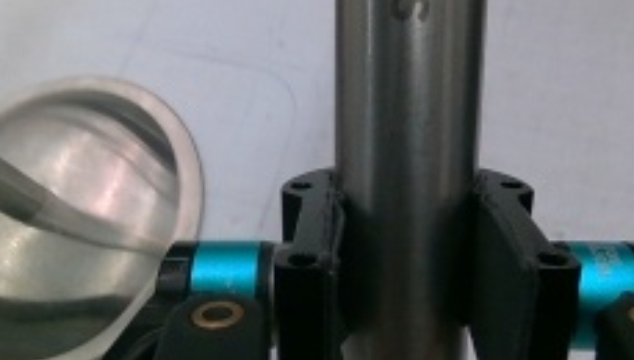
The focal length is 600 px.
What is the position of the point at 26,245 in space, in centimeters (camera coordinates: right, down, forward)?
(-12.9, 2.9, 27.2)

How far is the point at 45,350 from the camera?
0.834 feet

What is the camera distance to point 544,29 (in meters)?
0.278

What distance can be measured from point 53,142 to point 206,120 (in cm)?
7.4

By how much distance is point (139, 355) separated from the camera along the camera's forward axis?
0.070 metres

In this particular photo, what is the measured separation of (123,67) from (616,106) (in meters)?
0.238

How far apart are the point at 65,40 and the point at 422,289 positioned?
0.995 feet

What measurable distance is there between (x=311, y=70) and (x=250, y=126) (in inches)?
1.58

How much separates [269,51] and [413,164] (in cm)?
23.3

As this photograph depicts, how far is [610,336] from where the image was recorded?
69 millimetres

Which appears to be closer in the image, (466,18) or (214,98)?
(466,18)

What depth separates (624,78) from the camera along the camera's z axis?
10.25 inches

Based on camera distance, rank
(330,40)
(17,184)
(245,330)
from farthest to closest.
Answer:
(330,40), (17,184), (245,330)

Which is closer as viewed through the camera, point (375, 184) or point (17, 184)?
point (375, 184)

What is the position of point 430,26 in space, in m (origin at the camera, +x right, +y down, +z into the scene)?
(0.015, -0.020, 0.079)

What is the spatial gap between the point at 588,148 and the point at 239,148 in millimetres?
154

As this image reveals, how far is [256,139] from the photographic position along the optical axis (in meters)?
0.281

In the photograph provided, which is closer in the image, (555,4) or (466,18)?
(466,18)

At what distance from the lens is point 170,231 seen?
0.266m

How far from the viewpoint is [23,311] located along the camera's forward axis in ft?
0.857

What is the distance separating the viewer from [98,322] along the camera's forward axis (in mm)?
255

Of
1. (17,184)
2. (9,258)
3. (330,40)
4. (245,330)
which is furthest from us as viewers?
(330,40)

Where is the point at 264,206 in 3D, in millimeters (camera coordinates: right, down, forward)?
(-23, 12, 267)
